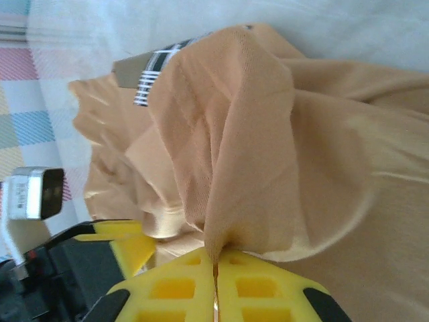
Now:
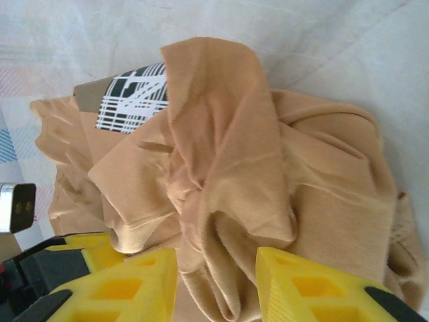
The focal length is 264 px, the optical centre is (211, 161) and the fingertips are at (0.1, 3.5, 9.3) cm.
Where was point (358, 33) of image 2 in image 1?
out of view
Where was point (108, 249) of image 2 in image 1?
[140, 240]
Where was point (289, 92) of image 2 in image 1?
[361, 64]
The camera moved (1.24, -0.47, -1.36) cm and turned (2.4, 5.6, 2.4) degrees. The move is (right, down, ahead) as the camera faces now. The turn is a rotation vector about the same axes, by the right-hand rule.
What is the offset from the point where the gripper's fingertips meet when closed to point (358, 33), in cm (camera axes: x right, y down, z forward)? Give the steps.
In image 1: out of view, so can't triangulate
Depth ≈ 11.0 cm
Right of the camera = (x - centre x) * depth / focal length = (358 - 211) * 11.0 / 264 = 6.1 cm
Down from the camera = (y - centre y) * depth / focal length = (33 - 161) * 11.0 / 264 = -5.3 cm
Offset = (right, down, depth) - fingertips = (6.1, -5.3, 11.0) - (0.1, 3.5, 9.3) = (6.0, -8.8, 1.7) cm
Between the fingers? no
